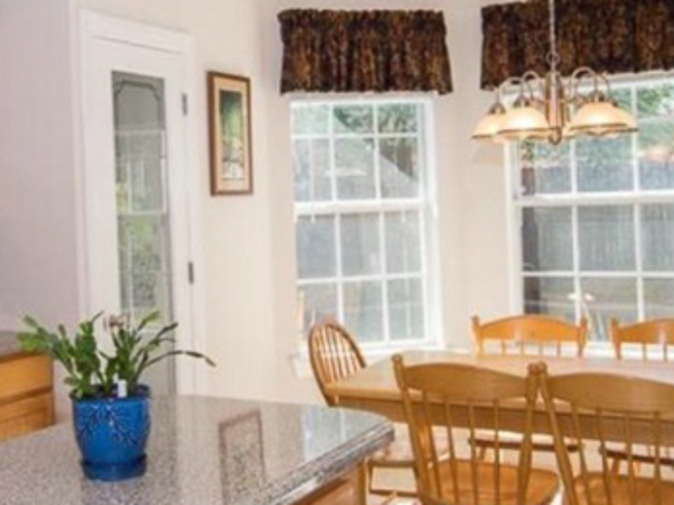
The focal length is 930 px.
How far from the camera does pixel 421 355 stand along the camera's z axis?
3.96 metres

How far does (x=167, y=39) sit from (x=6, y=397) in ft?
5.44

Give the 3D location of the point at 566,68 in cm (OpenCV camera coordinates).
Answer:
(111, -93, 483)

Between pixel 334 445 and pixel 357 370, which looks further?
pixel 357 370

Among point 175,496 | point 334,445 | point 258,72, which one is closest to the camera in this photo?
point 175,496

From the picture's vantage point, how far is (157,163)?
154 inches

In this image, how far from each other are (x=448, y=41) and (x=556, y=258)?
49.8 inches

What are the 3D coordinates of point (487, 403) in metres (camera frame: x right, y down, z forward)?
(0.45, 0.46, 3.05)

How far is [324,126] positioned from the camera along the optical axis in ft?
16.3

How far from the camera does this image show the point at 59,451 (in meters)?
1.86

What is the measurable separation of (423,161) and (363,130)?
37 cm

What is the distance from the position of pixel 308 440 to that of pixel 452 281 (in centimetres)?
335

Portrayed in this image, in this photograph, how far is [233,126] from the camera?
4.42 metres

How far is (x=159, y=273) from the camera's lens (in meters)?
3.91

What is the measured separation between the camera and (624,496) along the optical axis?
3030mm

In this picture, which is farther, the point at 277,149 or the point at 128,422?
the point at 277,149

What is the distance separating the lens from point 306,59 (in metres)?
4.71

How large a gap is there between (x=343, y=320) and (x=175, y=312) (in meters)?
1.27

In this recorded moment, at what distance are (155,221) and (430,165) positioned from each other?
5.89ft

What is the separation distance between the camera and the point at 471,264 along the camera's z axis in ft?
17.0

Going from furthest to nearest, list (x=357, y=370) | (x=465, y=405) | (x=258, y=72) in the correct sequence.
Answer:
(x=258, y=72) → (x=357, y=370) → (x=465, y=405)

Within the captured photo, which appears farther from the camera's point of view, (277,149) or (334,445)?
(277,149)

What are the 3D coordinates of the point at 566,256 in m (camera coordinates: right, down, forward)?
(1.14, 0.01, 5.04)
